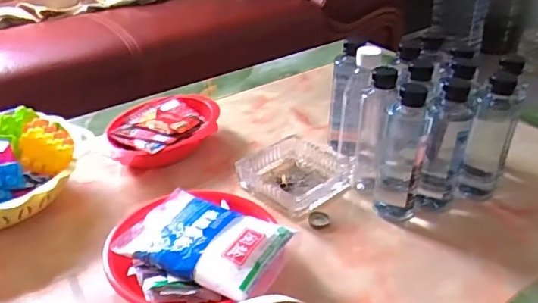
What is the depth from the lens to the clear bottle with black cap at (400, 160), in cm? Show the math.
Opposite edges: (413, 83), (388, 219)
True size across the view ≈ 17.4 cm
Size in pixels = √((413 - 388)² + (219 - 83)²) = 138 px
Focal length ≈ 520 px
Depth = focal length · true size / size in pixels = 520 · 17.4 / 138 = 65.6 cm
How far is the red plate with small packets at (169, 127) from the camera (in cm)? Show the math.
Opposite edges: (108, 147), (220, 110)
True size across the view ≈ 18.0 cm
Size in pixels = √((220 - 108)² + (147 - 110)²) = 118 px
Depth = focal length · true size / size in pixels = 520 · 18.0 / 118 = 79.3 cm
